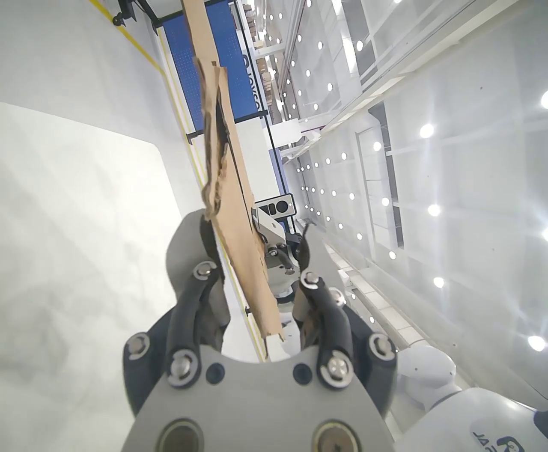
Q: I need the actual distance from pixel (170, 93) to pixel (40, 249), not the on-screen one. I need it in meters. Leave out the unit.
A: 3.237
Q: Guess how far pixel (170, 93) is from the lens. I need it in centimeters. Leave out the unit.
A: 267.7
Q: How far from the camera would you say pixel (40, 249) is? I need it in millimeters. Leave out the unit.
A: 214
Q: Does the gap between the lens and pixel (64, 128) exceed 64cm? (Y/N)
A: N.
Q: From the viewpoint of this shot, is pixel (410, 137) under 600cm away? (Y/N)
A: Y.
